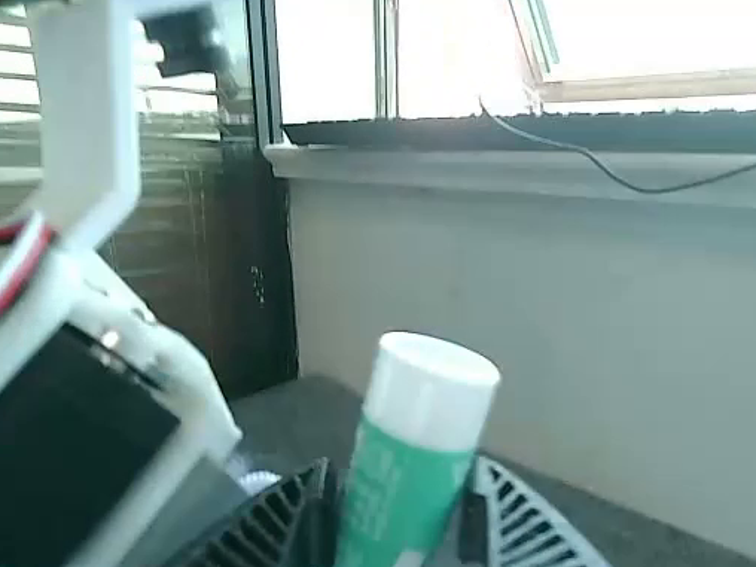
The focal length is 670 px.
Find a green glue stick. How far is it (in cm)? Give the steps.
Position in the image: (429, 395)
Edge pixels: (344, 501), (443, 529)
Size in the image = sqrt((443 - 344)**2 + (529 - 501)**2) = 103 px
Actual size ~ 1.8 cm
Depth = focal length * actual size / size in the image = 670 * 1.8 / 103 = 11.7 cm
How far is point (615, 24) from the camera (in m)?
0.81
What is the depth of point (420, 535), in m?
0.12
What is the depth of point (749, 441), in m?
0.44
